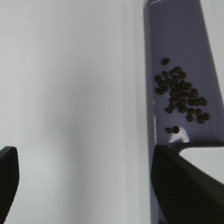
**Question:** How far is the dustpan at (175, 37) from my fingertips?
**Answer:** about 275 millimeters

